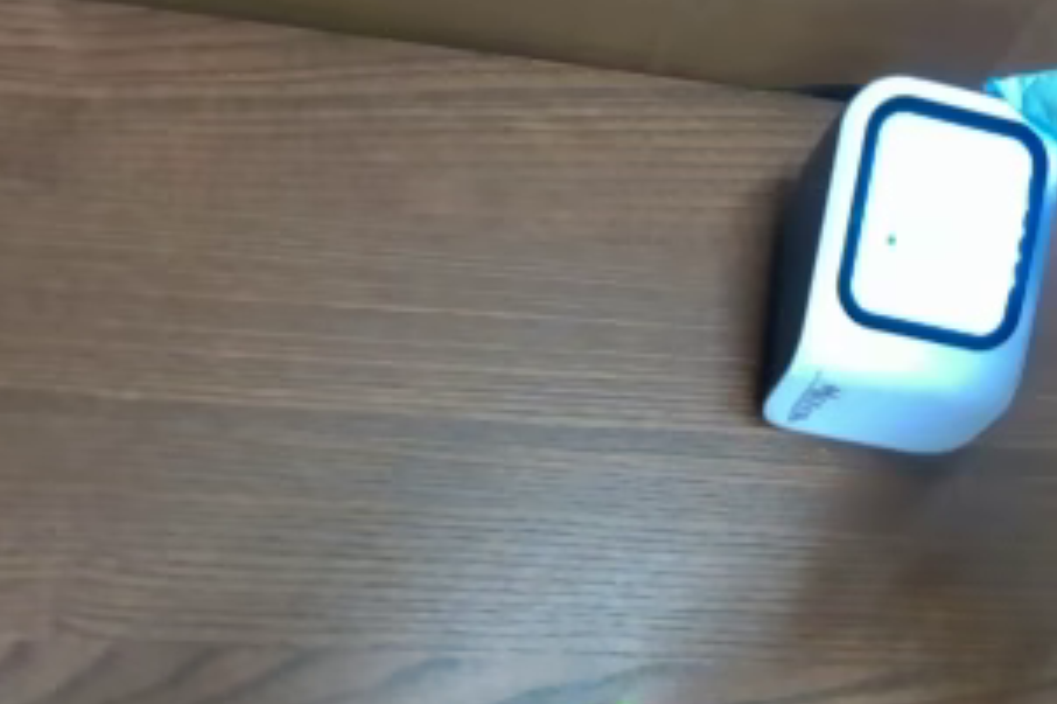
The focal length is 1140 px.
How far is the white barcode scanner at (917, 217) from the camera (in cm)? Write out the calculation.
Real span ~ 13.8 cm
Edges: (875, 446), (942, 85)
Span in pixels = sqrt((942 - 875)**2 + (446 - 85)**2) = 367 px
Distance = focal length * real span / span in pixels = 1140 * 13.8 / 367 = 42.9 cm
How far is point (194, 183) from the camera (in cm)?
44.0
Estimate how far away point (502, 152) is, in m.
0.471
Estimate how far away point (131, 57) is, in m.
0.447
